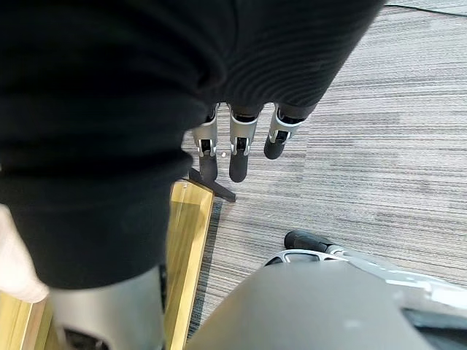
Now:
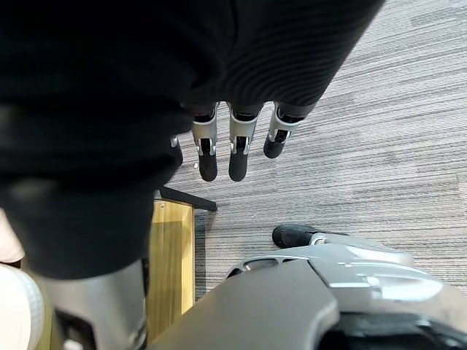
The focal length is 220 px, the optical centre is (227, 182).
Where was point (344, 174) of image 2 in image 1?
[371, 193]
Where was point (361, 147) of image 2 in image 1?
[396, 170]
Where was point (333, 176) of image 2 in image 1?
[360, 193]
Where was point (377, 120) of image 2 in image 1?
[419, 146]
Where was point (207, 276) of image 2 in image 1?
[212, 263]
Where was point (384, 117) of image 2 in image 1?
[427, 144]
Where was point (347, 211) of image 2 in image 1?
[367, 231]
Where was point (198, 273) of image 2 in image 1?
[204, 259]
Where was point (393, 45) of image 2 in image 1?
[453, 72]
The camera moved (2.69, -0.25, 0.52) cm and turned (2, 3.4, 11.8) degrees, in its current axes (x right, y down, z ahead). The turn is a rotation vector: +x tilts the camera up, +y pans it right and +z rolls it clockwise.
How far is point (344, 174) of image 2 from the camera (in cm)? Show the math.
Same point in image 1: (371, 193)
Lens distortion: small
Corrected for the turn = (371, 193) rotated by (-2, -3.4, -11.8) degrees = (353, 173)
Shift in x = 353 - 344 = 9 px, too small to triangulate
Estimated depth ≈ 51.0 cm
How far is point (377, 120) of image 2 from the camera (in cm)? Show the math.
Same point in image 1: (419, 146)
Lens distortion: small
Corrected for the turn = (419, 146) rotated by (-2, -3.4, -11.8) degrees = (386, 120)
Shift in x = 386 - 377 = 9 px, too small to triangulate
Estimated depth ≈ 50.4 cm
